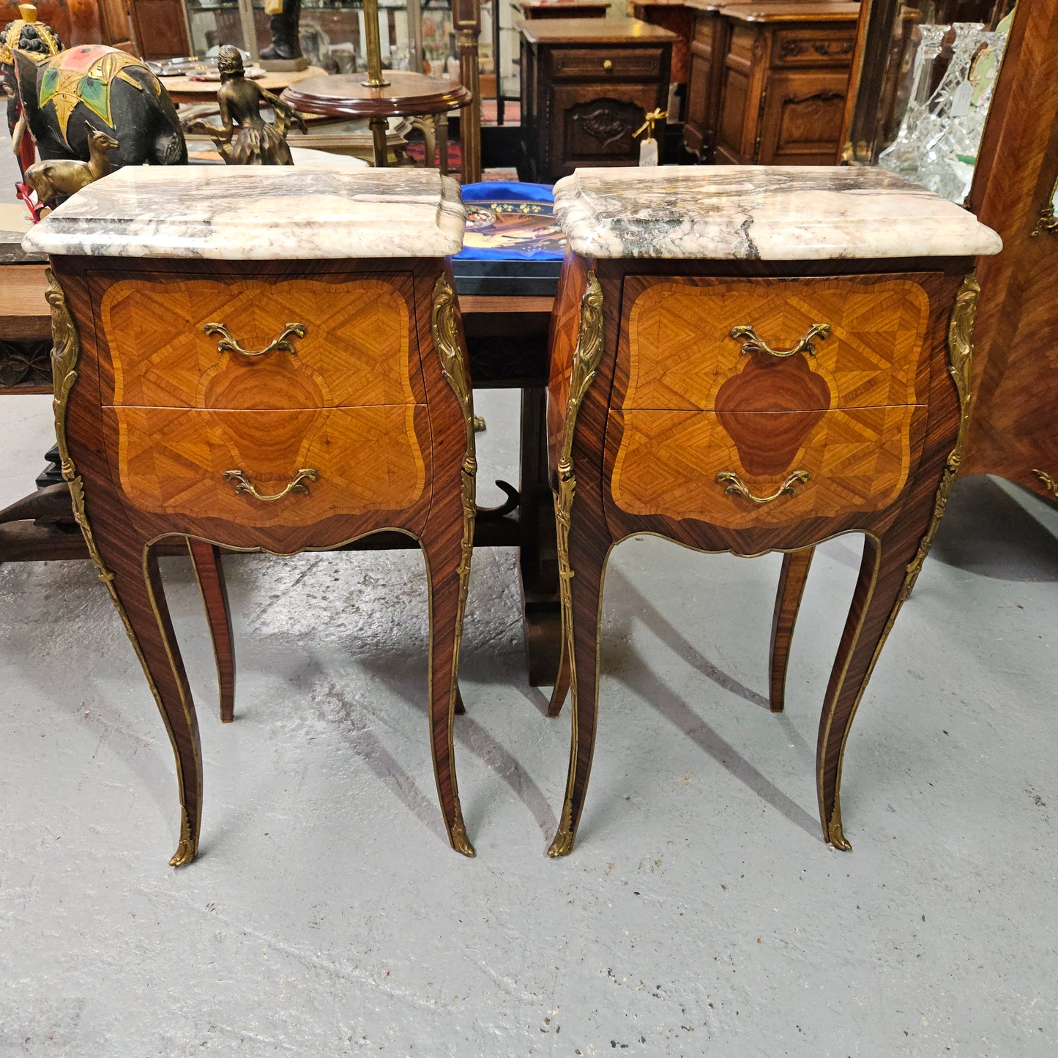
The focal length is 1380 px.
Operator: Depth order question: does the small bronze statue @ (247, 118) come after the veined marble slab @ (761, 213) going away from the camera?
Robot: Yes.
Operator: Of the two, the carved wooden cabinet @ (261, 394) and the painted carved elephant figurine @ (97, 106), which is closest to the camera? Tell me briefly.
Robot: Should be the carved wooden cabinet.
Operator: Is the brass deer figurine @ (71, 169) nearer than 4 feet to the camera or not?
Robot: No.
